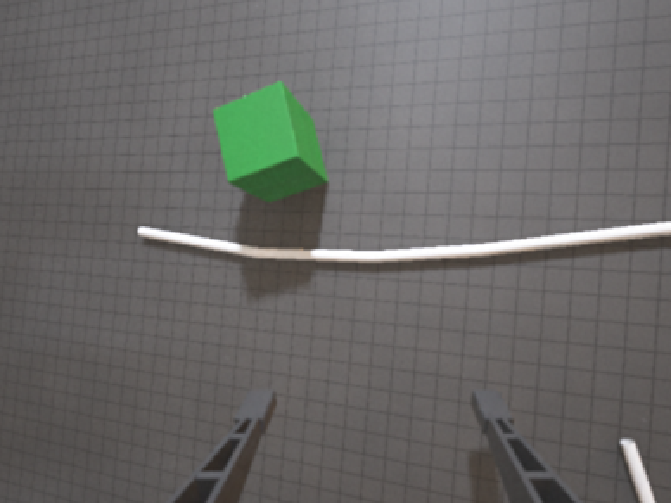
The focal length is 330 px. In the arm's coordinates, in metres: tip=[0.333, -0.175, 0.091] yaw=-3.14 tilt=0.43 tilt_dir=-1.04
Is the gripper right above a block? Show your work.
Block: at (270, 144)
Where the gripper would land: (386, 379)
Offset right in the image ≈ -0.041 m
Offset up in the image ≈ 0.100 m
Image right, in the arm's axes = (cos(yaw), sin(yaw)) = (cos(-3.14), sin(-3.14)) = (-1.000, -0.002)
Image up, in the arm's axes = (-sin(yaw), cos(yaw)) = (0.002, -1.000)
Move = offset right * image right + offset up * image up = -0.041 * (-1.000, -0.002) + 0.100 * (0.002, -1.000) = (0.041, -0.100) m
New position = tip + move = (0.333, -0.175) + (0.041, -0.100) = (0.374, -0.275) m
Distance to move = sqrt(0.041^2 + (-0.100)^2) = 0.108 m
Lined up (within 0.02 m)? 0.108 >= 0.02, so no
